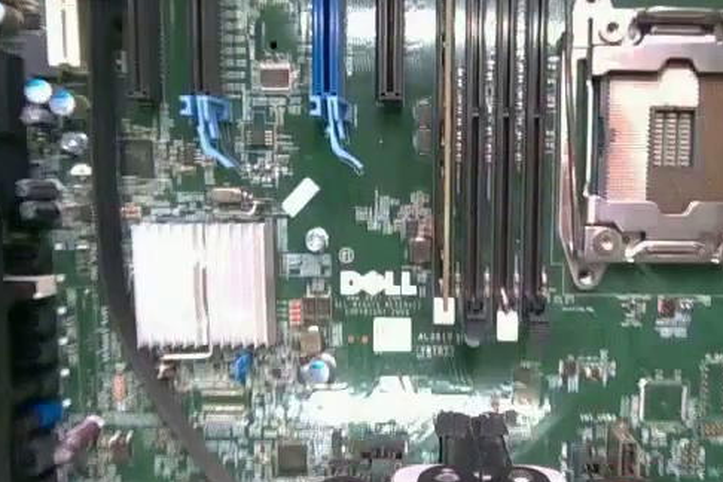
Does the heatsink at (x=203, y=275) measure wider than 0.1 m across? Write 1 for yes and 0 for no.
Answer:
0
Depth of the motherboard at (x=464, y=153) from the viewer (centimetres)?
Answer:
It's about 19.8 cm away.
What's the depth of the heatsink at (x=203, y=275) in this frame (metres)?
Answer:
The camera is 0.194 m from the heatsink at (x=203, y=275).
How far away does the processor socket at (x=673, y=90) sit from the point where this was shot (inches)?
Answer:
It's roughly 7.8 in from the lens.
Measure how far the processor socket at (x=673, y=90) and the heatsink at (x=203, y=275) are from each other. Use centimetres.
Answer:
roughly 17.0 cm
